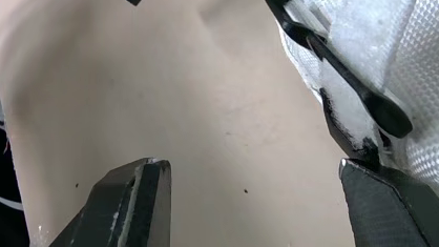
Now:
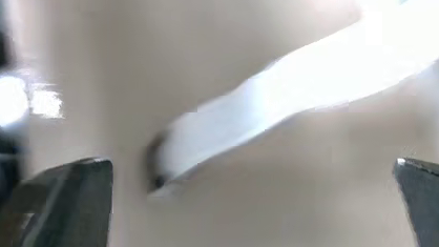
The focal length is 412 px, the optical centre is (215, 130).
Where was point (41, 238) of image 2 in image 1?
on the gripper
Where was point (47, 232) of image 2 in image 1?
on the gripper
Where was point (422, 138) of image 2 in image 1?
hidden
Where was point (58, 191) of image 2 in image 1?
on the gripper
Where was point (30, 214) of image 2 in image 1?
on the gripper
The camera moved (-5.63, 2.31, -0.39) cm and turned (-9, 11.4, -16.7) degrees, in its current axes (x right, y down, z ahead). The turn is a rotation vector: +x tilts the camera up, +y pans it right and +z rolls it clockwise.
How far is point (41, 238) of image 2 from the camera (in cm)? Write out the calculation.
In image 1: it moves with the camera, so can't triangulate
Depth by eye ≈ 6.2 cm
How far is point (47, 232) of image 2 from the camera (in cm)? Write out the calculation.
In image 1: it moves with the camera, so can't triangulate
Depth by eye ≈ 6.3 cm
